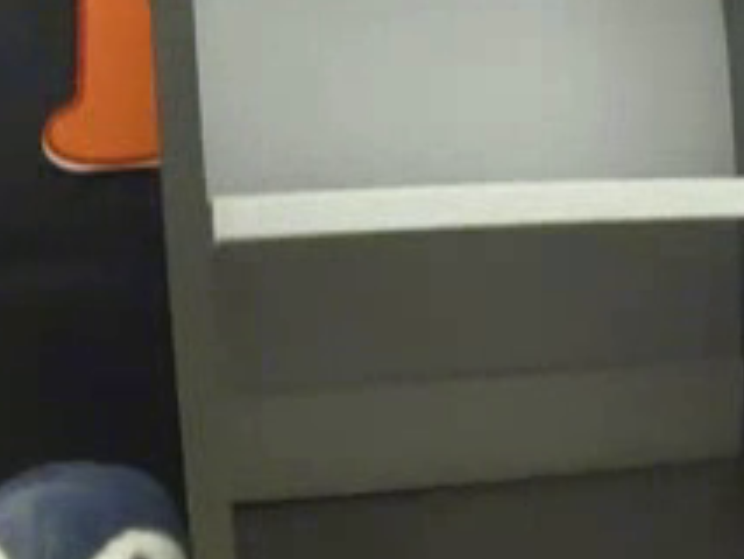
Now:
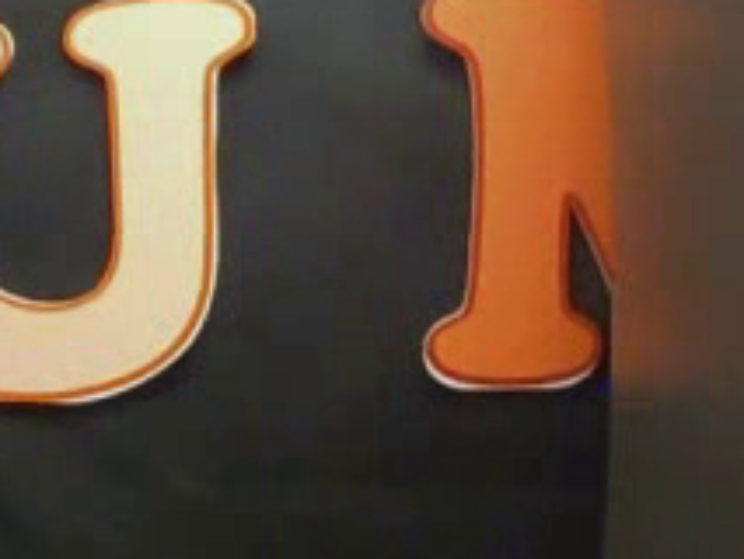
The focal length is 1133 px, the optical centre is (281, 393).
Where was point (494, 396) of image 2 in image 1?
[103, 174]
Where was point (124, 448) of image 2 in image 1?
out of view
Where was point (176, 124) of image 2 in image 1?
out of view
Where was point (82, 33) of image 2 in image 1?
out of view
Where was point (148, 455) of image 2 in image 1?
out of view
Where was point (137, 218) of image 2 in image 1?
out of view
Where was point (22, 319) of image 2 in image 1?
out of view
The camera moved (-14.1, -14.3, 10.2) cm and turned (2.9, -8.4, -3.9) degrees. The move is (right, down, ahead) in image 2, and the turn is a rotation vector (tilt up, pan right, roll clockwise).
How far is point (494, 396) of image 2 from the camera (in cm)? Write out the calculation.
Match in image 1: (103, 174)
Lens distortion: too large to triangulate
Depth by eye ≈ 73.9 cm
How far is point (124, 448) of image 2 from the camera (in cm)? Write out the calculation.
Match in image 1: out of view, so can't triangulate
Depth by eye ≈ 77.1 cm
